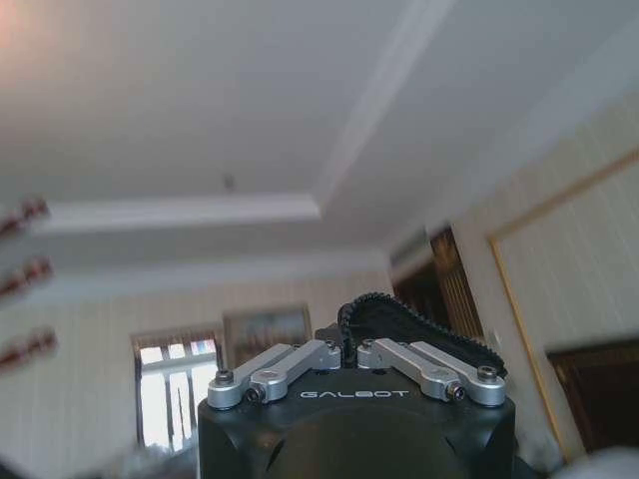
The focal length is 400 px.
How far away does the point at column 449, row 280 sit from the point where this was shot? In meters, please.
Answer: 3.18 metres
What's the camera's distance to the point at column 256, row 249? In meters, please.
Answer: 3.60 metres
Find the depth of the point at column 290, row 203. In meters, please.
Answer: 3.03 metres
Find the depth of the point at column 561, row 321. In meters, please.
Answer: 2.25 metres
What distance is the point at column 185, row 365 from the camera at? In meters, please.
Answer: 3.31 metres
